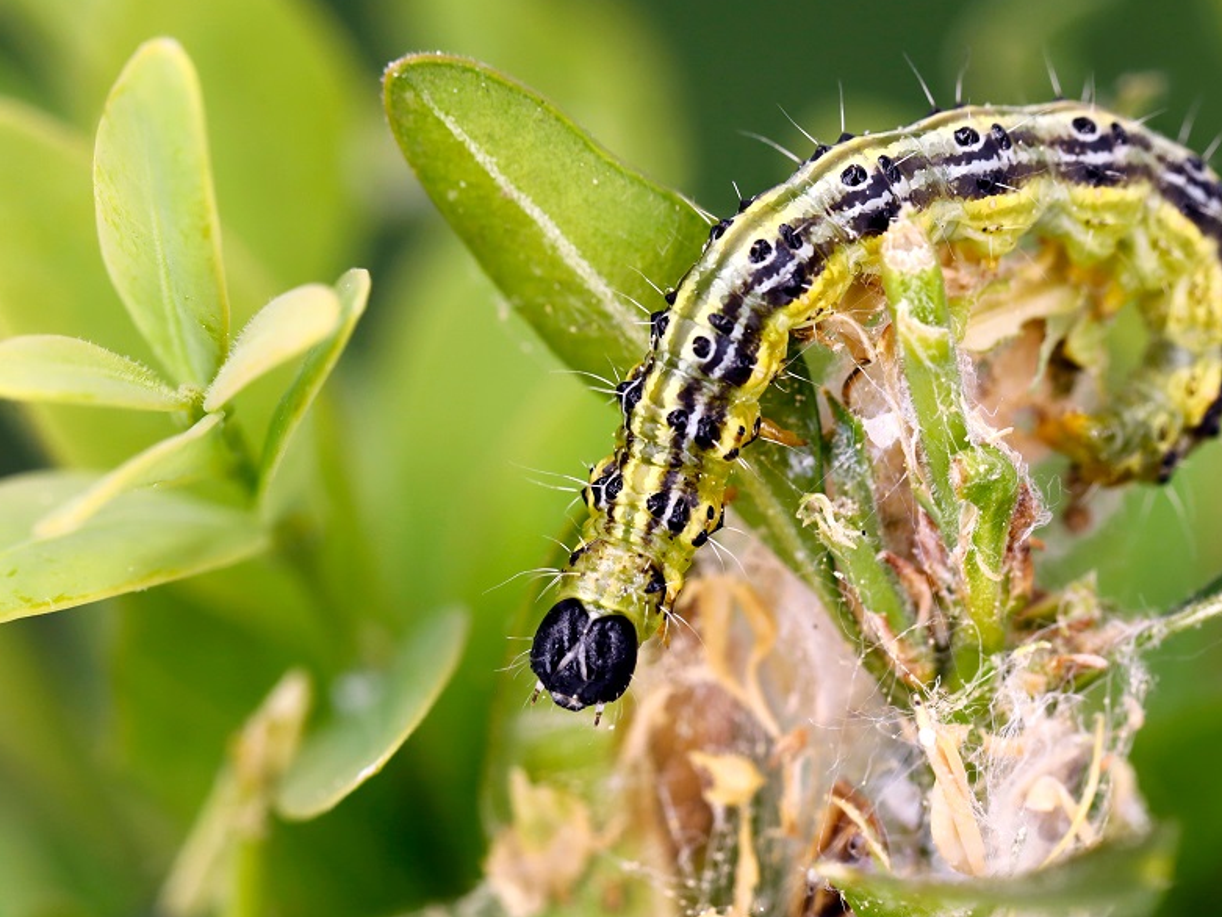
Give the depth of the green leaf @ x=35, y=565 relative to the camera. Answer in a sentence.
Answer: That's 5.3 centimeters.
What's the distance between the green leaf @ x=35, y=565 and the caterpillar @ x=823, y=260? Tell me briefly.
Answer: About 2.1 centimeters.
